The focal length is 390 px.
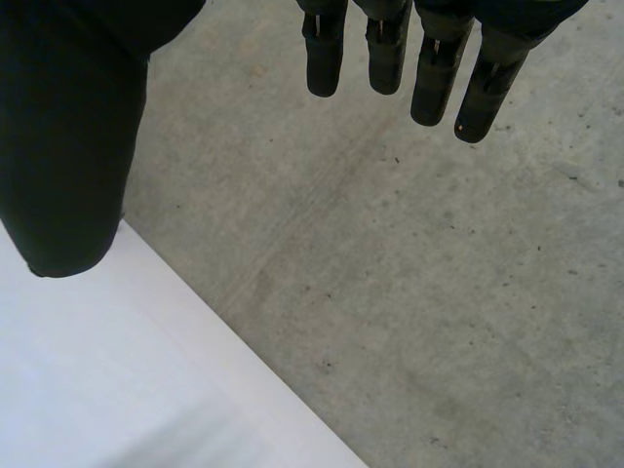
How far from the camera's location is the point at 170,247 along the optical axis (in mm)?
766

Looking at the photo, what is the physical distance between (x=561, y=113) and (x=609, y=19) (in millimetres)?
165

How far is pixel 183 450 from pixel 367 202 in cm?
45.9

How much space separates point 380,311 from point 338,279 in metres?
0.089

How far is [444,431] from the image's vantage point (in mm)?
603

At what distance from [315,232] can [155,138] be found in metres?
0.402

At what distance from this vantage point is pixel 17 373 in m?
0.329

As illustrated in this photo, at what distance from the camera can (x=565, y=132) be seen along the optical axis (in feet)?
1.981

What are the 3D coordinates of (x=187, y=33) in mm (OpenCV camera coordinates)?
(-257, -420, 811)

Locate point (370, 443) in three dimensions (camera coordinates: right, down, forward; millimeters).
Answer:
(101, 350, 630)

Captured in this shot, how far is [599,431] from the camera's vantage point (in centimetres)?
55.1

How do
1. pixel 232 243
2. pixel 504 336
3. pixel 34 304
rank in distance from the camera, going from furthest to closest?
pixel 232 243
pixel 504 336
pixel 34 304

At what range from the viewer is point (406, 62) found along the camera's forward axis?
2.240 feet

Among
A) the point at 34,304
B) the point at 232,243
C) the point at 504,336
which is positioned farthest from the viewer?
the point at 232,243

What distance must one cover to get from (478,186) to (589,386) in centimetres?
33.8

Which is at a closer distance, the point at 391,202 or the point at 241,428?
the point at 241,428

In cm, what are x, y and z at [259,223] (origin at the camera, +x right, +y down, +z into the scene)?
(-9.1, -1.3, 72.2)

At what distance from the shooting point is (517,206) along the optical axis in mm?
611

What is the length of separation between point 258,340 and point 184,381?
0.230 metres

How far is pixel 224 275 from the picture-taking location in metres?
0.729

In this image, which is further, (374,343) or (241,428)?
(374,343)

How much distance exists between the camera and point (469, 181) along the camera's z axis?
634 millimetres

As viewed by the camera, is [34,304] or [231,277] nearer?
[34,304]
